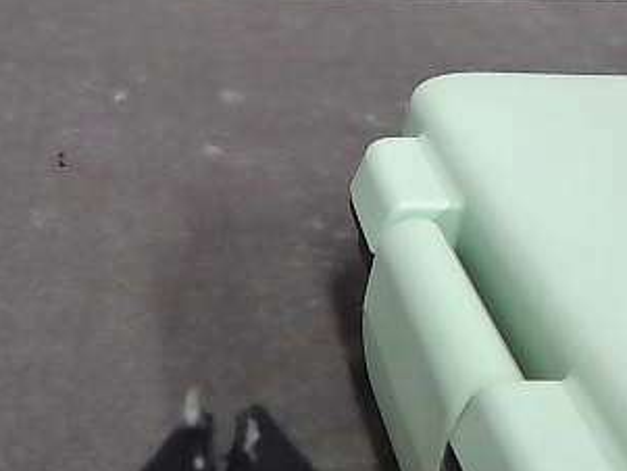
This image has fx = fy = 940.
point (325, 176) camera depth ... 0.464 meters.
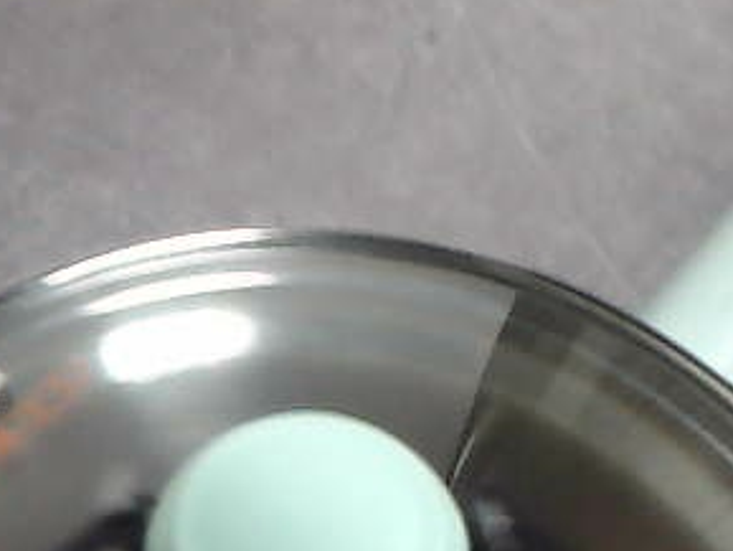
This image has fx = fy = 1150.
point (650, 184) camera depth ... 0.421 meters.
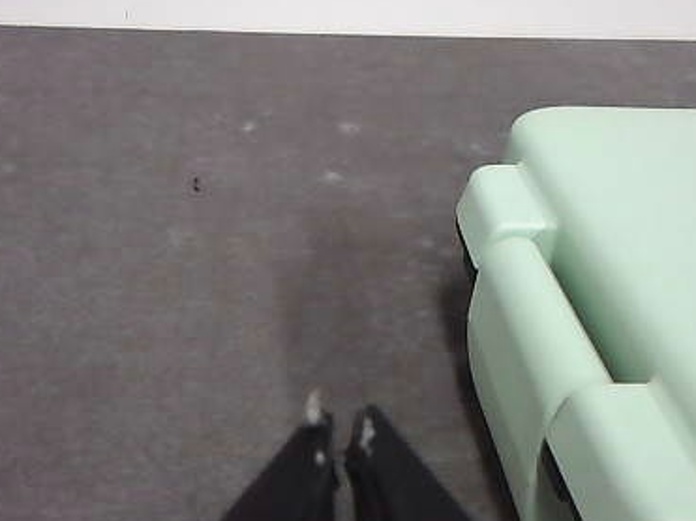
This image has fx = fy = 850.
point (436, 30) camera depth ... 0.713 meters.
